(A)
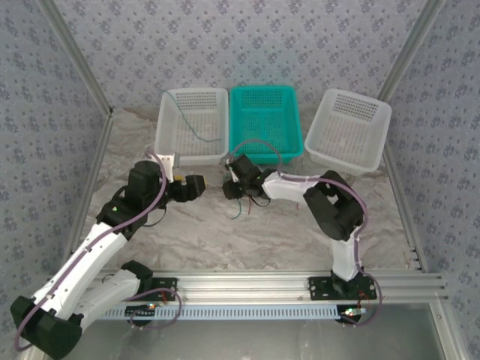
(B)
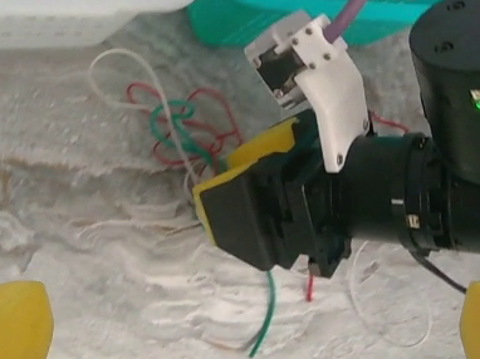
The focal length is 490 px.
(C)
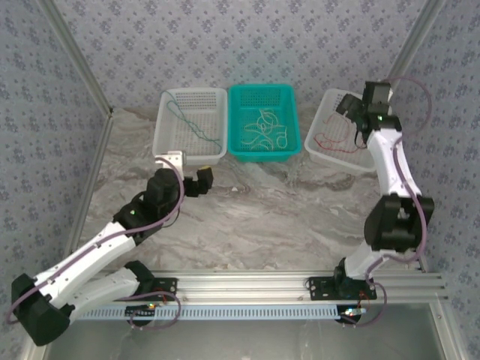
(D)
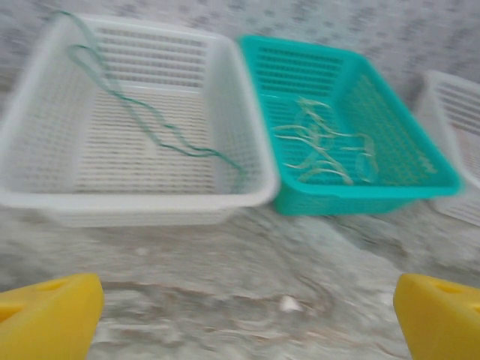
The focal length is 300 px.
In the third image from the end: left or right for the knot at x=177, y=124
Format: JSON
{"value": "left"}
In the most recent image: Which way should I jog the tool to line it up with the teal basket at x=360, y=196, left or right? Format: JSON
{"value": "right"}
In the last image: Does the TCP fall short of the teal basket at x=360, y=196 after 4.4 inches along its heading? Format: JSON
{"value": true}
